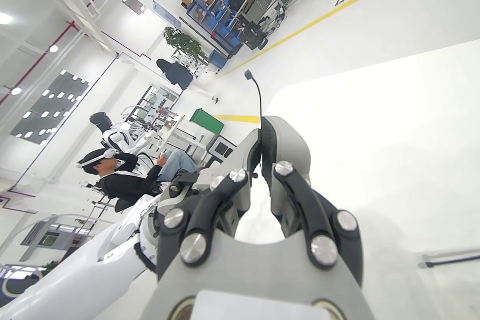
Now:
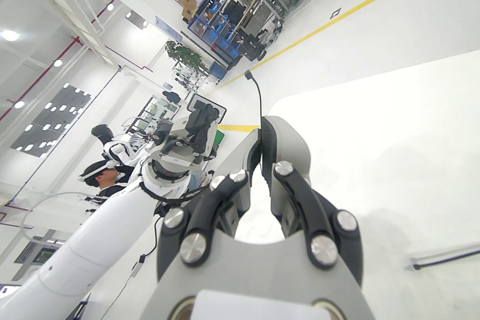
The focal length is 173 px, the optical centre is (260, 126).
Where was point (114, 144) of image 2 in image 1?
[113, 132]
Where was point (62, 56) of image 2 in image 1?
[58, 41]
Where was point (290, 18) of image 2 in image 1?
[293, 4]
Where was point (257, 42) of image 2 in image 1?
[259, 29]
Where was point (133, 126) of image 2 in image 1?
[132, 115]
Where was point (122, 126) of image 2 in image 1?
[121, 114]
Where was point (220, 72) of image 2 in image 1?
[220, 61]
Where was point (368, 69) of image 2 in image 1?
[373, 59]
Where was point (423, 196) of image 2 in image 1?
[439, 190]
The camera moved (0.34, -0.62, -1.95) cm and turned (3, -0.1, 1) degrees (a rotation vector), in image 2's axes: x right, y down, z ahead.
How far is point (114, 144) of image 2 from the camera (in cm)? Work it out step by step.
Same point in image 1: (113, 132)
Lens distortion: small
Corrected for the turn = (113, 132) rotated by (-3, 0.1, -1) degrees = (113, 144)
Parallax in x = 113 − 114 = -1 px, too small to triangulate
Depth by eye ≈ 225.8 cm
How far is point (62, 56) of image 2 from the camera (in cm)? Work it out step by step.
Same point in image 1: (58, 41)
Lens distortion: small
Corrected for the turn = (58, 41) rotated by (-3, 0.1, -1) degrees = (62, 56)
Parallax in x = 62 − 62 = 0 px, too small to triangulate
Depth by eye ≈ 503.1 cm
